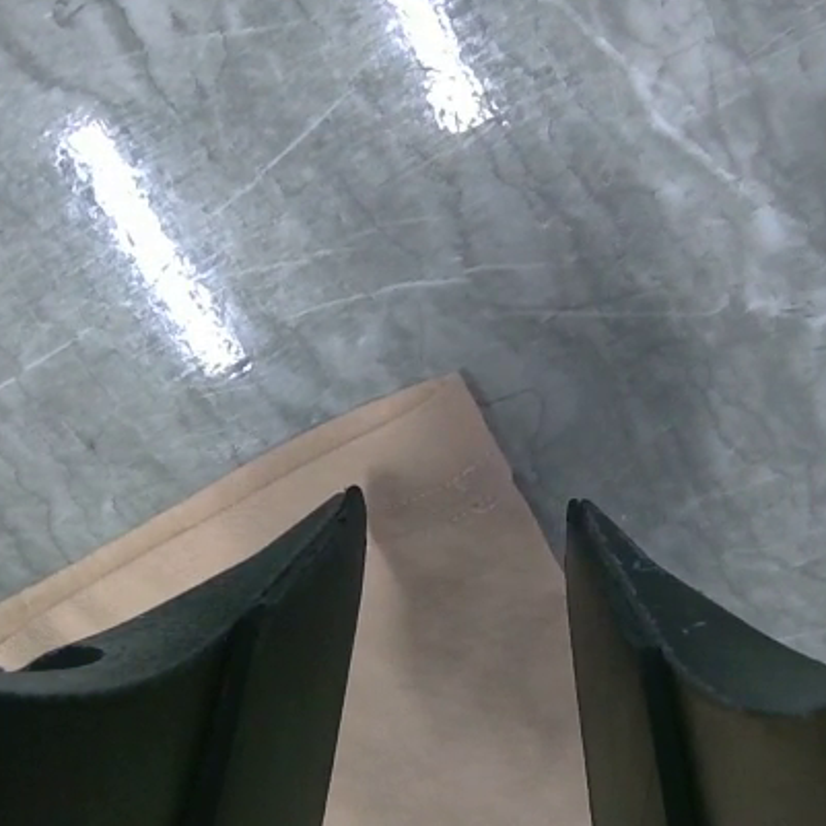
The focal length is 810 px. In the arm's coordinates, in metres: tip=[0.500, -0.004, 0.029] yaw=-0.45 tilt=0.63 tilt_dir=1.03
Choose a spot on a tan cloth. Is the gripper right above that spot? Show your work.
Tan cloth: at (460, 806)
Going straight down, the gripper lands at: (462, 488)
Offset right in the picture ≈ -0.001 m
Offset up in the picture ≈ -0.078 m
Picture right, in the arm's axes = (cos(yaw), sin(yaw)) = (cos(-0.45), sin(-0.45)) = (0.900, -0.435)
Picture up, in the arm's axes = (-sin(yaw), cos(yaw)) = (0.435, 0.900)
Move = offset right × picture right + offset up × picture up = -0.001 × (0.900, -0.435) + (-0.078) × (0.435, 0.900) = (-0.035, -0.070) m
Target = tip + move = (0.500, -0.004) + (-0.035, -0.070) = (0.465, -0.074) m
Length of the move = √((-0.035)² + (-0.070)²) = 0.078 m
Lined up (within 0.02 m)? 0.078 ≥ 0.02, so no
